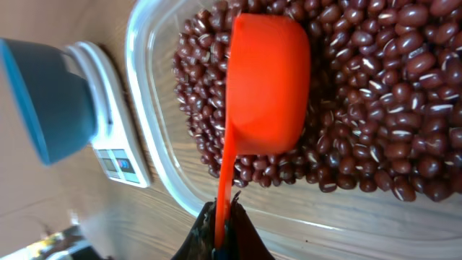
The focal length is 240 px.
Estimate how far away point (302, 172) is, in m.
0.110
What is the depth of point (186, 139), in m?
0.247
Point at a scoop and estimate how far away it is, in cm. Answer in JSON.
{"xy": [268, 61], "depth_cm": 8.8}
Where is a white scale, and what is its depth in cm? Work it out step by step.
Pixel: (114, 141)
Opposite edges: (82, 42), (128, 183)
Span in the image = √((128 − 82)² + (183 − 42)²) = 148 px
Real span ≈ 21.2 cm
Depth = focal length × real span / span in the image = 240 × 21.2 / 148 = 34.4 cm
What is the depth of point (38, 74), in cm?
24.9
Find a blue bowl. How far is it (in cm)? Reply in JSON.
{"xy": [52, 94], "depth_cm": 25.5}
